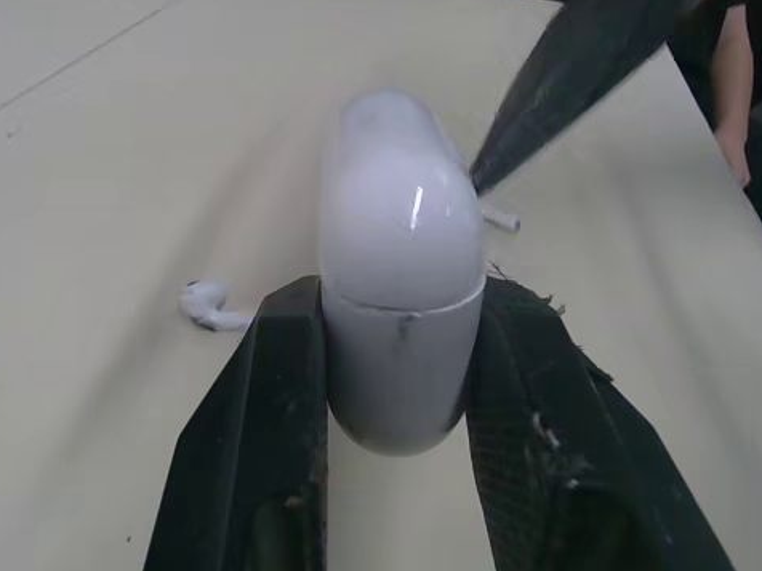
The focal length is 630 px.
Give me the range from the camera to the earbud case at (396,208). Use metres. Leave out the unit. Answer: 0.07
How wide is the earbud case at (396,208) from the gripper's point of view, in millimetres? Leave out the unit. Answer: 19
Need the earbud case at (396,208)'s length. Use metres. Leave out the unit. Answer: 0.05
